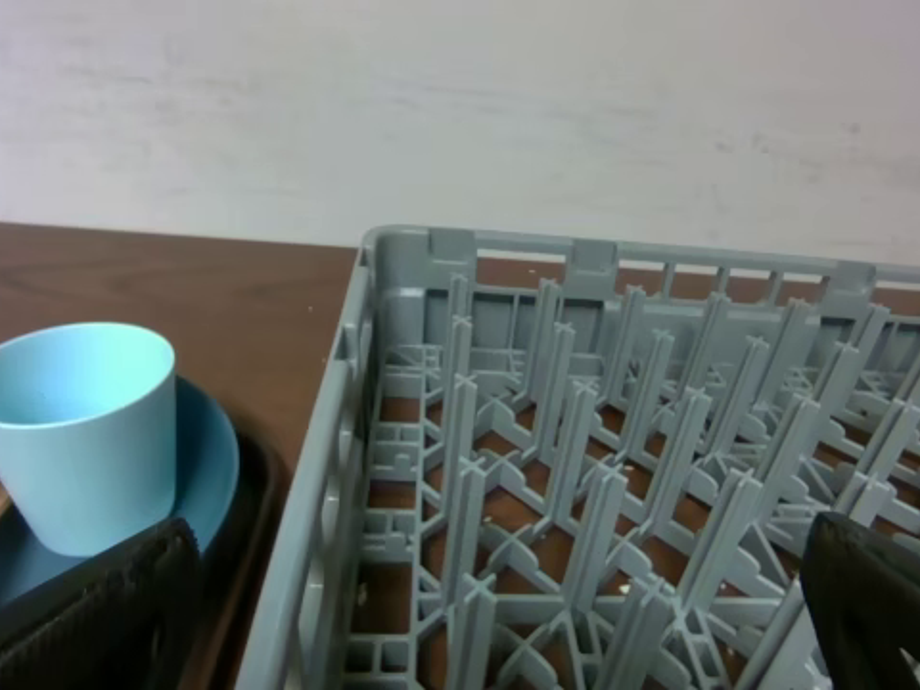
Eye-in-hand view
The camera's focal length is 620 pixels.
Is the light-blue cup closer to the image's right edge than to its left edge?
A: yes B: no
B
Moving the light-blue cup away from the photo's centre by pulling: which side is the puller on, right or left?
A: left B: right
A
